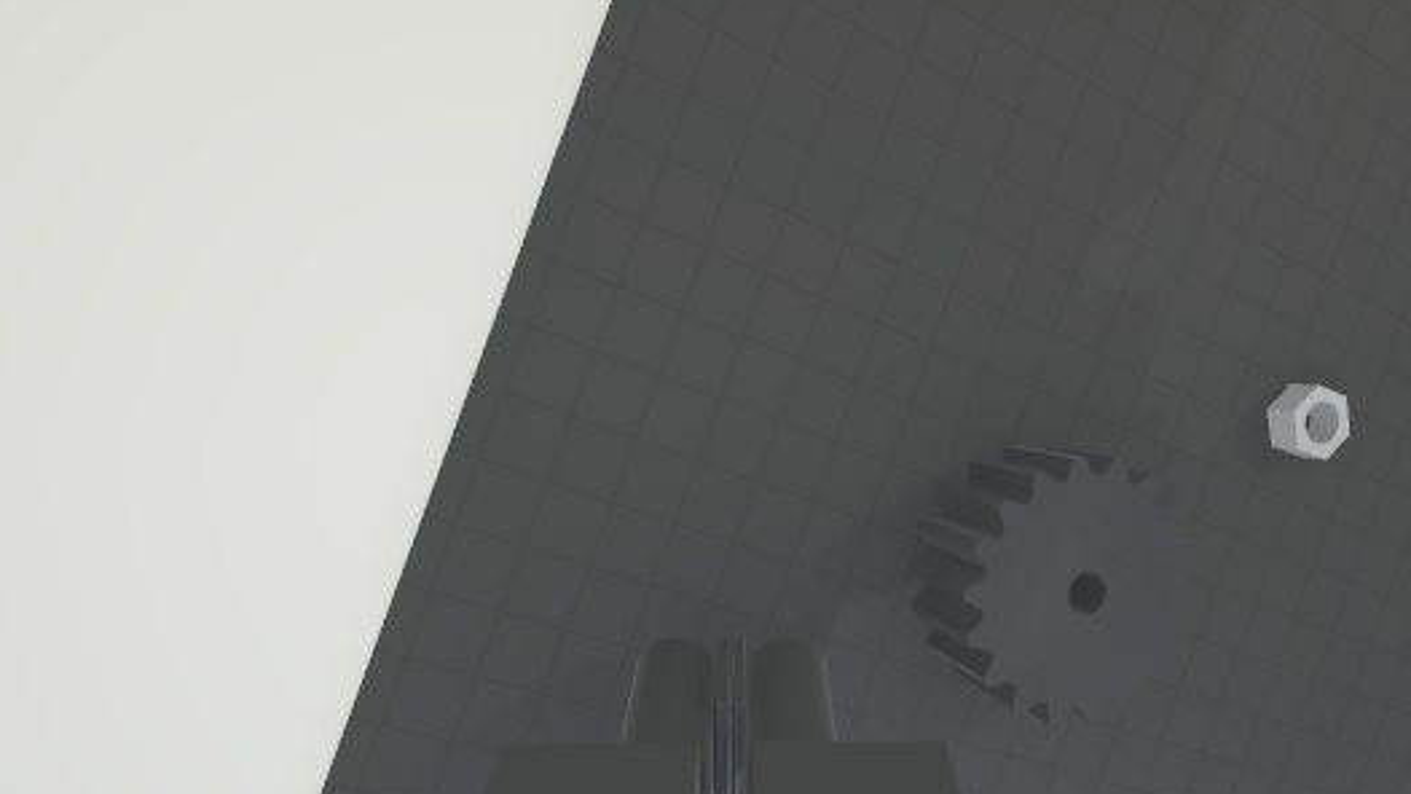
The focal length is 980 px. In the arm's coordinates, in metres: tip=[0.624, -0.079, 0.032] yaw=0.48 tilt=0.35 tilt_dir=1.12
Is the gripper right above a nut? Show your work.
Nut: pixel (1321, 419)
Where the gripper would land: (716, 663)
Gap right in the picture ≈ 0.123 m
Gap up in the picture ≈ 0.039 m
Picture right, in the arm's axes = (cos(yaw), sin(yaw)) = (cos(0.48), sin(0.48)) = (0.887, 0.462)
Picture up, in the arm's axes = (-sin(yaw), cos(yaw)) = (-0.462, 0.887)
Move = gap right * picture right + gap up * picture up = 0.123 * (0.887, 0.462) + 0.039 * (-0.462, 0.887) = (0.091, 0.091) m
New position = tip + move = (0.624, -0.079) + (0.091, 0.091) = (0.715, 0.012) m
Length of the move = sqrt(0.091^2 + 0.091^2) = 0.129 m
Lined up (within 0.02 m)? 0.129 >= 0.02, so no
